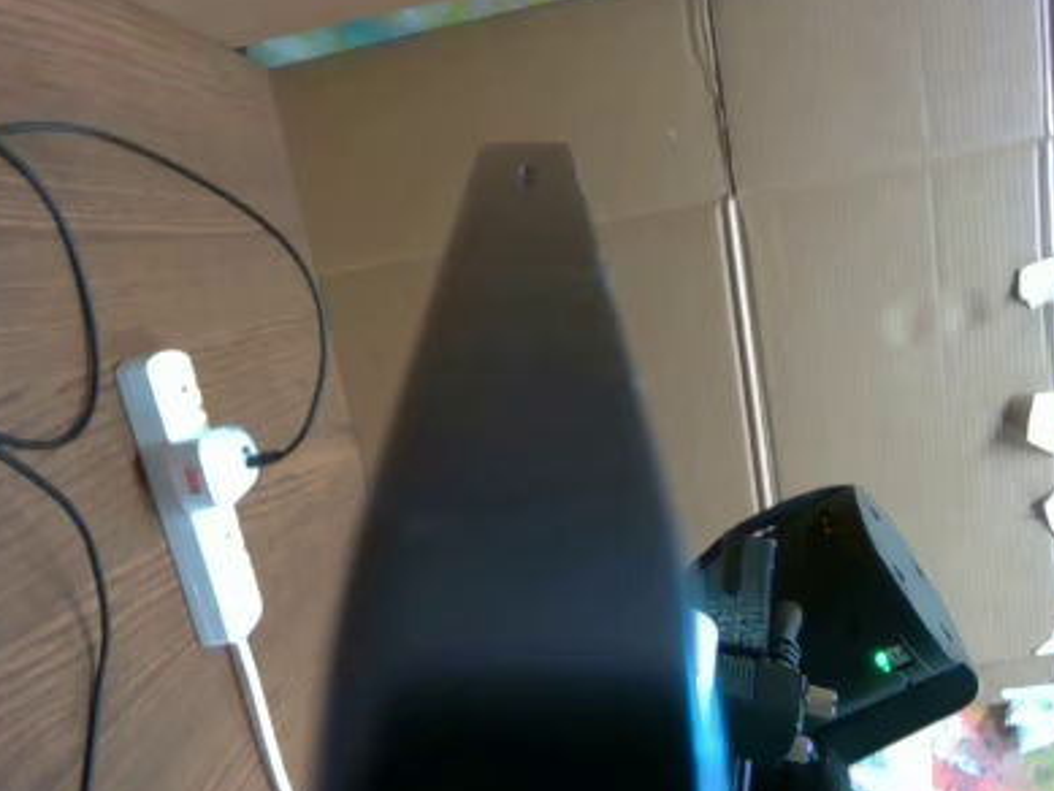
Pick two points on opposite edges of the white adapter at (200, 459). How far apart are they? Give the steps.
Physical size ≈ 20.5 cm
Endpoints: (165, 349), (253, 626)
Size in the image = √((253 - 165)² + (626 - 349)²) = 291 px
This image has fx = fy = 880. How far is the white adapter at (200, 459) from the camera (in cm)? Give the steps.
Depth = focal length · physical size / size in the image = 880 · 20.5 / 291 = 62.0 cm
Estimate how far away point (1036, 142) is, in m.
0.836
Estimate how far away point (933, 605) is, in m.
0.249
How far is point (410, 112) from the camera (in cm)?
90.5
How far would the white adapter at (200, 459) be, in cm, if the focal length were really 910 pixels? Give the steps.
Depth = focal length · physical size / size in the image = 910 · 20.5 / 291 = 64.1 cm
